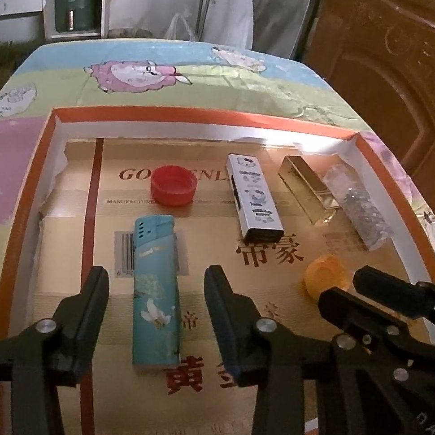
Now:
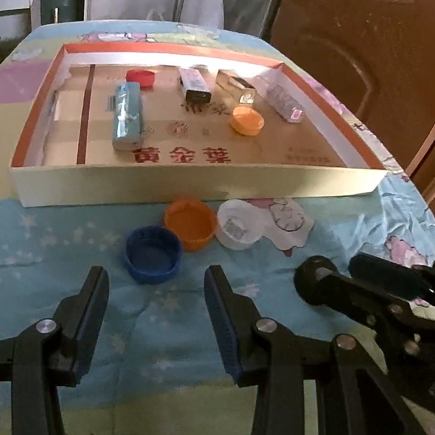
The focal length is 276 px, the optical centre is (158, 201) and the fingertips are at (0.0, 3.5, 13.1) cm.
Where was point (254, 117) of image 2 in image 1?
[337, 271]
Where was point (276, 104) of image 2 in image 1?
[358, 221]
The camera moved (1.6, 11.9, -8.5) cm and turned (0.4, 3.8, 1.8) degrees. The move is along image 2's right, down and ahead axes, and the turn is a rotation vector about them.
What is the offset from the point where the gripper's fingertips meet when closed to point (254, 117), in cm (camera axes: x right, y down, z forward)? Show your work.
In image 1: (337, 271)
Lens distortion: too large to triangulate
Depth by eye: about 23.2 cm
Right of the camera: about 8.7 cm
Down from the camera: about -7.7 cm
Offset = (right, down, depth) - fingertips = (8.7, -7.7, 23.2) - (0.0, 3.5, 13.1) = (8.7, -11.2, 10.1) cm
Between the fingers? no
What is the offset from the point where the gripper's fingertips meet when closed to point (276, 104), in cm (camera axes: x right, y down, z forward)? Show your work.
In image 1: (358, 221)
Lens distortion: too large to triangulate
Depth by eye: about 27.2 cm
Right of the camera: about 13.1 cm
Down from the camera: about -10.8 cm
Offset = (right, down, depth) - fingertips = (13.1, -10.8, 27.2) - (0.0, 3.5, 13.1) = (13.1, -14.3, 14.1) cm
Between the fingers? no
